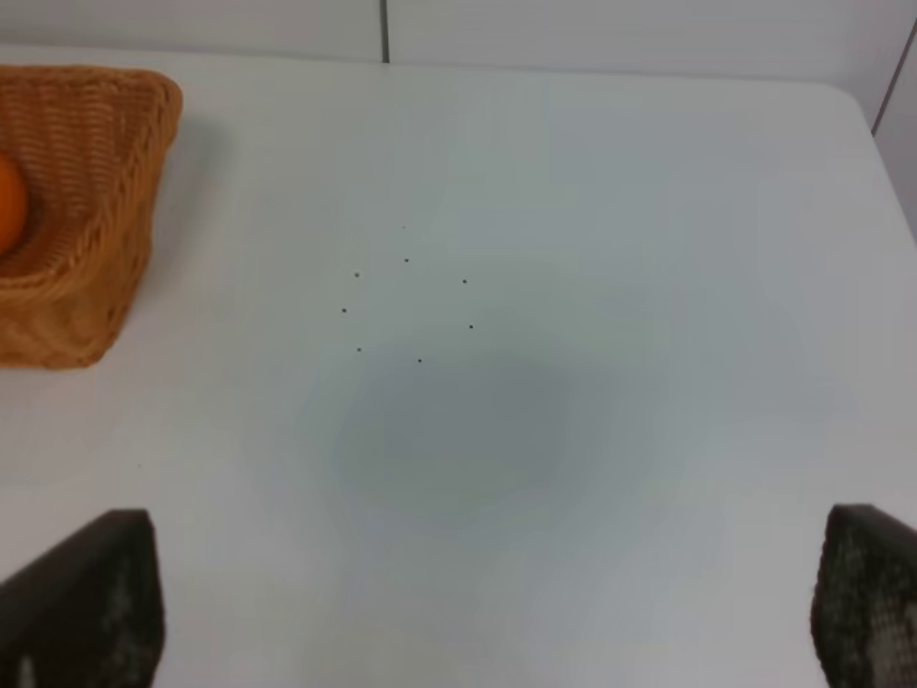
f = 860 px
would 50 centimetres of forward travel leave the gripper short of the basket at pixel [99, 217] no
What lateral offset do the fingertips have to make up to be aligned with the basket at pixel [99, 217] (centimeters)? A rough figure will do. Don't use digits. left: eighteen centimetres
